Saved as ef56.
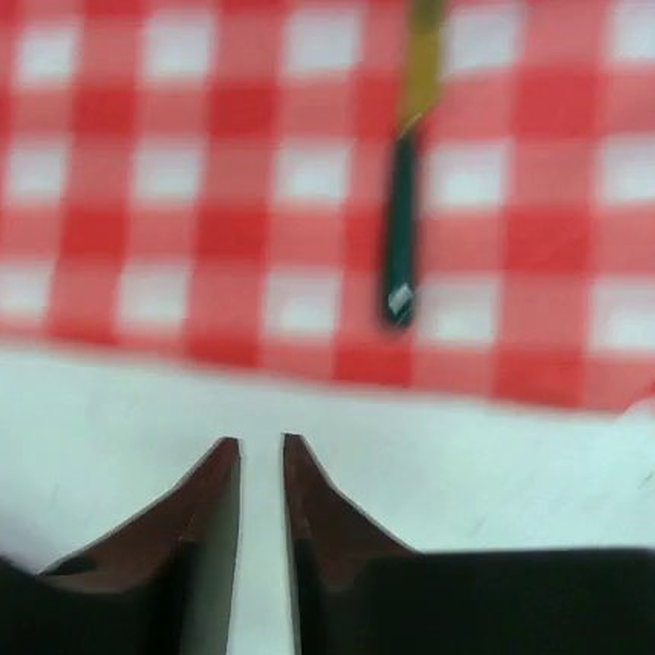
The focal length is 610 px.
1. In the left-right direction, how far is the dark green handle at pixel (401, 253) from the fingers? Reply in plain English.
With respect to the gripper tips, the lateral displacement of the dark green handle at pixel (401, 253) is 0.052 m to the right.
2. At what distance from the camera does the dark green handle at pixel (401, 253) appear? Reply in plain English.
The depth of the dark green handle at pixel (401, 253) is 0.238 m.
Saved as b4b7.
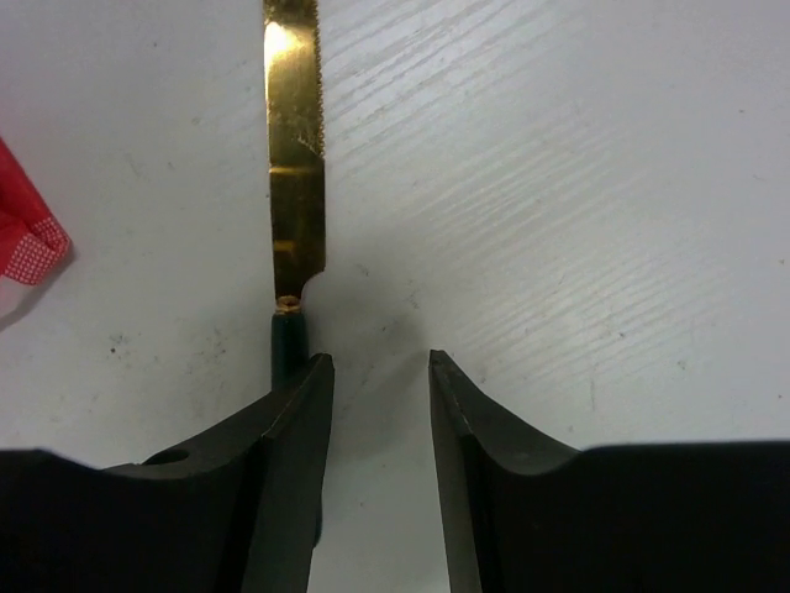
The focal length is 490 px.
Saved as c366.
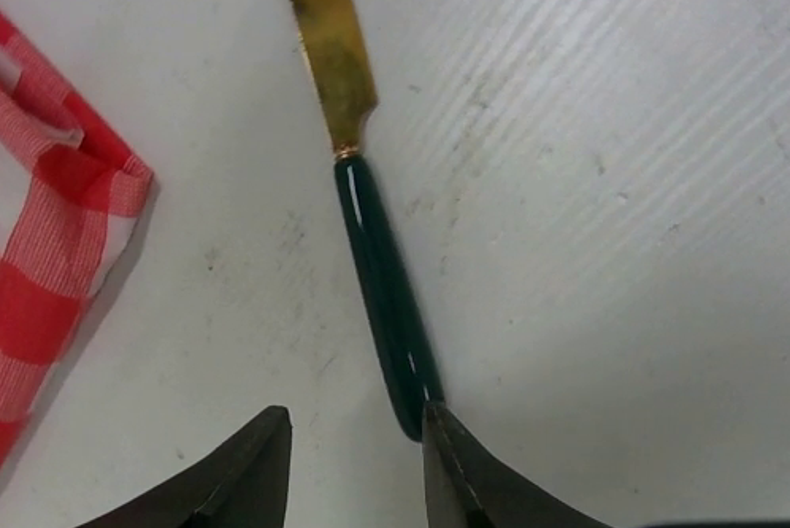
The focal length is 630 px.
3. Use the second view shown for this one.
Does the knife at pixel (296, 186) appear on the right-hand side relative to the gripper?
No.
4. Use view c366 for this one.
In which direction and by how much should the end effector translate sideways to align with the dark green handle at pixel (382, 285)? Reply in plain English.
The lateral shift required before the jaws line up with the dark green handle at pixel (382, 285) is 0.007 m to the right.
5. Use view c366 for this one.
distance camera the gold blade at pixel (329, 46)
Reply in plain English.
The gold blade at pixel (329, 46) appears at a camera distance of 0.169 m.
